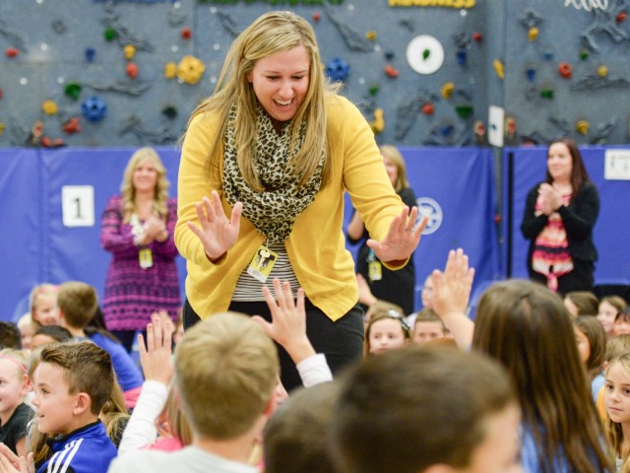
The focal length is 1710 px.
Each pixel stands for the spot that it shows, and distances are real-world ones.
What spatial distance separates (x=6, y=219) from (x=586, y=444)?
9.72 meters

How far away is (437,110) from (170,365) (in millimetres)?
10539

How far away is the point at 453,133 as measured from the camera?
14.8m

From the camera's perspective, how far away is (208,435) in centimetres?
327

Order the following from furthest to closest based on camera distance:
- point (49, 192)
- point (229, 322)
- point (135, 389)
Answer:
point (49, 192) → point (135, 389) → point (229, 322)

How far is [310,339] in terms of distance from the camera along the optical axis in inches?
195

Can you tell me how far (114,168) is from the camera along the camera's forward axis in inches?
517

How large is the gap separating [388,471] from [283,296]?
1911mm

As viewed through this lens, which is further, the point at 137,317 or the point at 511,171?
the point at 511,171

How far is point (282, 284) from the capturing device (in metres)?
4.90

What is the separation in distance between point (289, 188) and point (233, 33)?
9378mm

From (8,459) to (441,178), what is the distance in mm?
9177

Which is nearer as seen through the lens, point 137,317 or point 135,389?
point 135,389

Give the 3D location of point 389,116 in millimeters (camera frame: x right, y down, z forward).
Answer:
(640, -1030, 14732)

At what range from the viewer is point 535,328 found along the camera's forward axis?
3.71 metres

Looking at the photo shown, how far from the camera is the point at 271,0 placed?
46.8 ft

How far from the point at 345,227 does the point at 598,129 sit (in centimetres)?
252

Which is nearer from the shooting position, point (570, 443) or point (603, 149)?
point (570, 443)

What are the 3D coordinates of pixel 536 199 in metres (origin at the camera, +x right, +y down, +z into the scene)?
(1.39, -0.23, 10.72)

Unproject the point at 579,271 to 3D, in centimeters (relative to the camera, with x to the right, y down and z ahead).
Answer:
(163, 22, 1054)

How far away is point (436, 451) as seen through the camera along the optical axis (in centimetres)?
230

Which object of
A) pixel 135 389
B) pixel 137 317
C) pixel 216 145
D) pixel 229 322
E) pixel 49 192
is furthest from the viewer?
pixel 49 192

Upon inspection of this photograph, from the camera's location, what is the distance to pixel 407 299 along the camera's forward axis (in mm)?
9792
